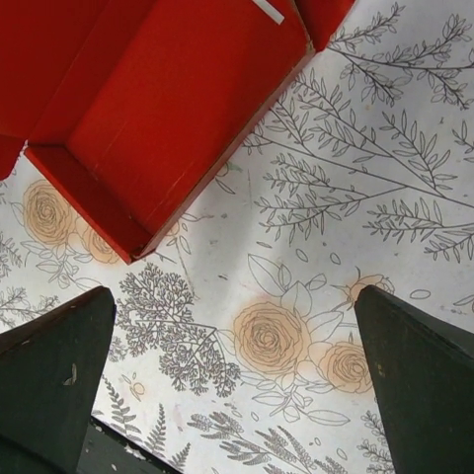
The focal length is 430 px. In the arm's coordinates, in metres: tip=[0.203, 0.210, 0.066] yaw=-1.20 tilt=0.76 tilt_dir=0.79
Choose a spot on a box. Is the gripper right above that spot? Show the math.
Box: at (132, 86)
Where the gripper would land: (282, 257)
Offset right in the picture ≈ -0.077 m
Offset up in the picture ≈ 0.083 m
Picture right, in the arm's axes = (cos(yaw), sin(yaw)) = (cos(-1.20), sin(-1.20)) = (0.362, -0.932)
Picture up, in the arm's axes = (-sin(yaw), cos(yaw)) = (0.932, 0.362)
Move = offset right * picture right + offset up * picture up = -0.077 * (0.362, -0.932) + 0.083 * (0.932, 0.362) = (0.049, 0.102) m
Target = tip + move = (0.203, 0.210) + (0.049, 0.102) = (0.252, 0.312) m
Distance to move = sqrt(0.049^2 + 0.102^2) = 0.113 m
Lined up (within 0.02 m)? 0.113 >= 0.02, so no
